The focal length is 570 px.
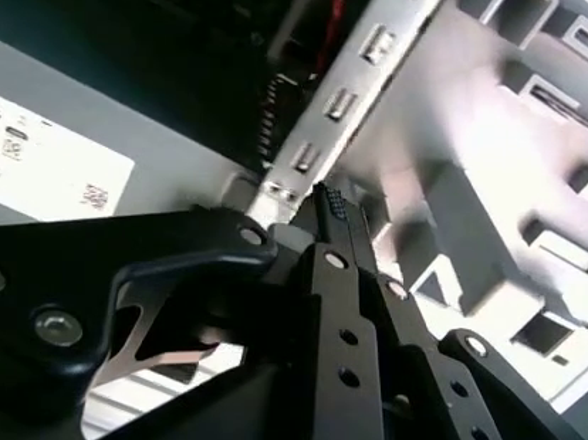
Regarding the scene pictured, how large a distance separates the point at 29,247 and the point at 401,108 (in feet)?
0.99

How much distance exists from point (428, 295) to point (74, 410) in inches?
13.08

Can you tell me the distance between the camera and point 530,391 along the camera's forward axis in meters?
0.11

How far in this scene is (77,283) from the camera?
83 mm

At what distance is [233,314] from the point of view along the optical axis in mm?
113

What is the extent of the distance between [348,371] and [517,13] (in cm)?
28.3

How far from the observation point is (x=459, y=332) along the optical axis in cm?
12.1

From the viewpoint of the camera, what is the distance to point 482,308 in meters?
0.26

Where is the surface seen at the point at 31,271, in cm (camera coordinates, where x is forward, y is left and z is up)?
(8.1, 3.8, -0.8)

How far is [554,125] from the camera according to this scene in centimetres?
36.1

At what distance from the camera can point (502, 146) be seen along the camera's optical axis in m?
0.37

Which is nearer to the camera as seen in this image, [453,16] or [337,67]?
[337,67]

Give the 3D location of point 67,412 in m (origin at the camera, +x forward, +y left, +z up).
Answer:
(0.073, 0.030, -0.026)

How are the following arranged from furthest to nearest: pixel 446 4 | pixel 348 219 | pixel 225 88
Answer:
pixel 446 4 → pixel 225 88 → pixel 348 219

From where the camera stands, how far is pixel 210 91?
26.5 centimetres

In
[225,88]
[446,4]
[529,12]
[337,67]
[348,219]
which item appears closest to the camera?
[348,219]

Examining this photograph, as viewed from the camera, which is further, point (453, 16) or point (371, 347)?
point (453, 16)

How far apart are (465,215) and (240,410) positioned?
0.27 m

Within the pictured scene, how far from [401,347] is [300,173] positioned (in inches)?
4.03

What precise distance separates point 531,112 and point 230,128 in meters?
0.21

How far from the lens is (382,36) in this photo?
0.576 feet

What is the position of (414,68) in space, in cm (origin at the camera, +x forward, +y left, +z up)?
(34.6, -7.2, 9.1)

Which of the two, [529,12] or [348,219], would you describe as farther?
[529,12]
